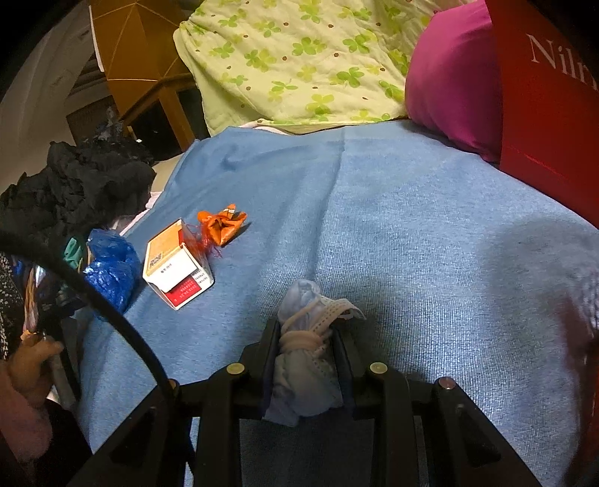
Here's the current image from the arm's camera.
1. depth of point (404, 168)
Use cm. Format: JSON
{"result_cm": 24.1}
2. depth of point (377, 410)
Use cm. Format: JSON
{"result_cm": 6.1}
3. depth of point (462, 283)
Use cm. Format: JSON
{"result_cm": 11.9}
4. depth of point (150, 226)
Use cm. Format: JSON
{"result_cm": 39.7}
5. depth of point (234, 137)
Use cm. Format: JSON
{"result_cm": 54.9}
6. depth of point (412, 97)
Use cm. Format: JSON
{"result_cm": 34.8}
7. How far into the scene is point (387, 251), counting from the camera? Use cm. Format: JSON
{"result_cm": 15.5}
